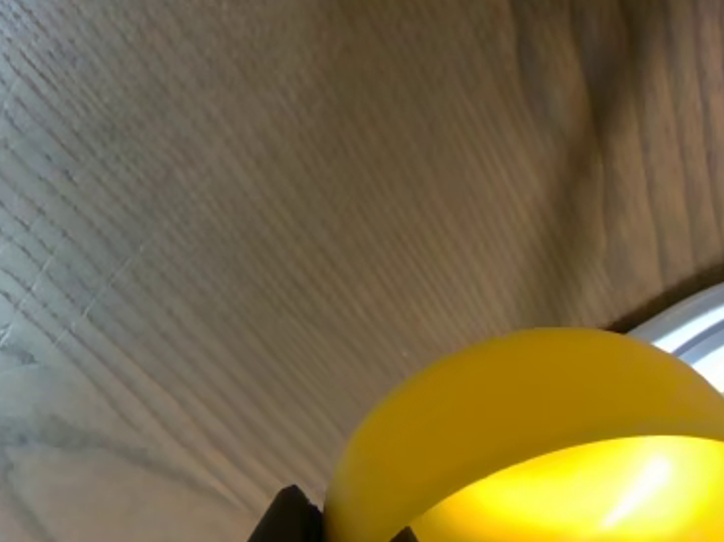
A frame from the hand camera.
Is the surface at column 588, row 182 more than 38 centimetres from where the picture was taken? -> no
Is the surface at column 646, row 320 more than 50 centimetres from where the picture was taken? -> no
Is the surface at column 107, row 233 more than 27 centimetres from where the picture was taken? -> no
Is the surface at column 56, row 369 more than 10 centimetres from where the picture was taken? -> yes
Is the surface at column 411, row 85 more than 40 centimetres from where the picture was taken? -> no
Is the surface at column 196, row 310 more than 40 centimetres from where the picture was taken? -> no
